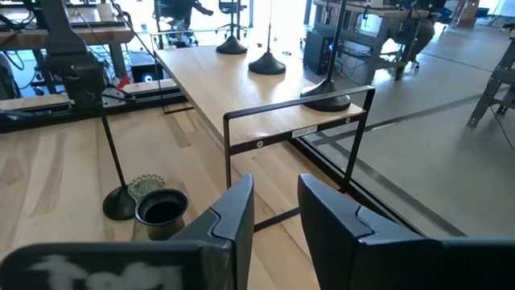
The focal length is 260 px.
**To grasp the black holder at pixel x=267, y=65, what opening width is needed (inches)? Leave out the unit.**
2.3

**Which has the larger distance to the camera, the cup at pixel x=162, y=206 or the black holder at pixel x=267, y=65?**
black holder

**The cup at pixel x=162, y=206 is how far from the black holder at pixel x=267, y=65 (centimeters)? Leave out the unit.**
34.0

